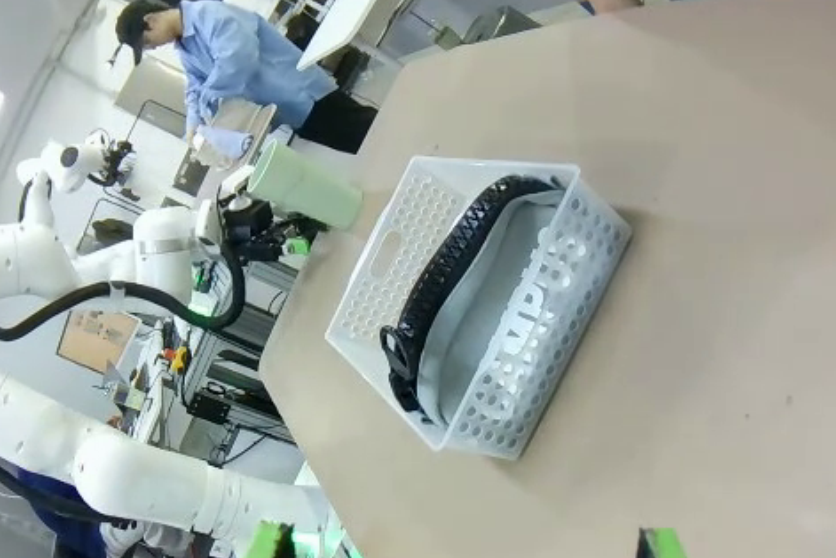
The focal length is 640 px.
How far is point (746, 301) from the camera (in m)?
0.349
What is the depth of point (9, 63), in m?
3.318
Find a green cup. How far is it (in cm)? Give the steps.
Pixel: (291, 182)
Edge pixels: (297, 212), (317, 165)
Size in pixels = √((317 − 297)² + (212 − 165)²) = 51 px
Physical size ≈ 7.6 cm
Distance from the camera = focal length × physical size / size in pixels = 640 × 7.6 / 51 = 95.4 cm
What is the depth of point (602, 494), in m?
0.387
